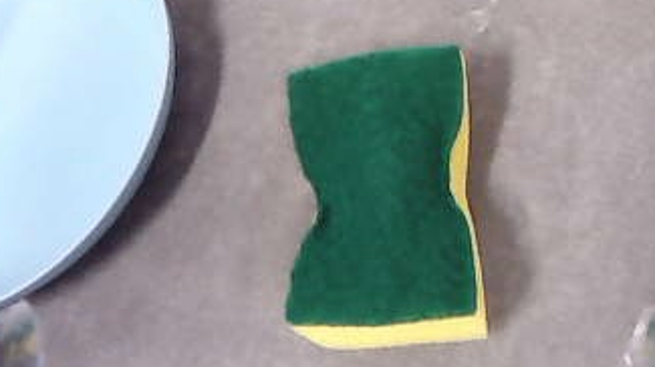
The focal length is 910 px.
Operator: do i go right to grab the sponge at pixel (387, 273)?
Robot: yes
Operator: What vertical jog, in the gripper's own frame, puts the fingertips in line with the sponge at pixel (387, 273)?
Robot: down by 0.071 m
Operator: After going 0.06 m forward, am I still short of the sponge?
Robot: yes
